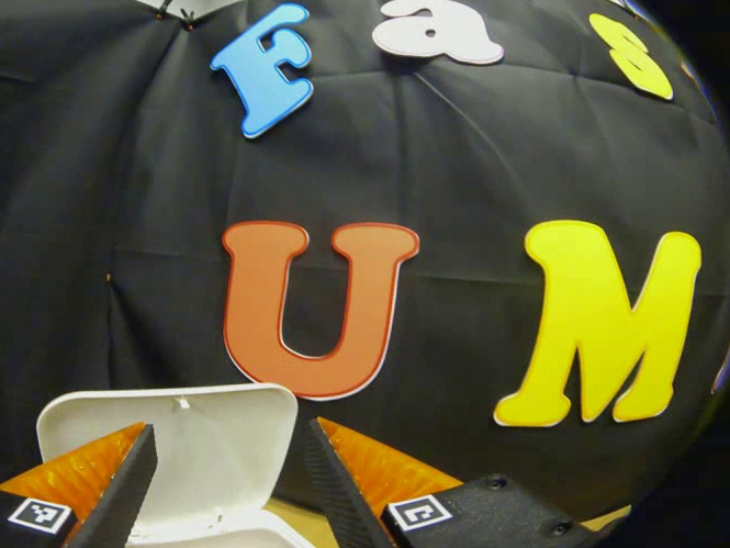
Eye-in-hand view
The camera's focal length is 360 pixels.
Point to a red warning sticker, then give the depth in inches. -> red warning sticker not found
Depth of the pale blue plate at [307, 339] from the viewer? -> no pale blue plate visible
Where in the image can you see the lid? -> [197, 445]
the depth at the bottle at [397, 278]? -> no bottle visible
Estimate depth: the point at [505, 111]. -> 17.6 inches
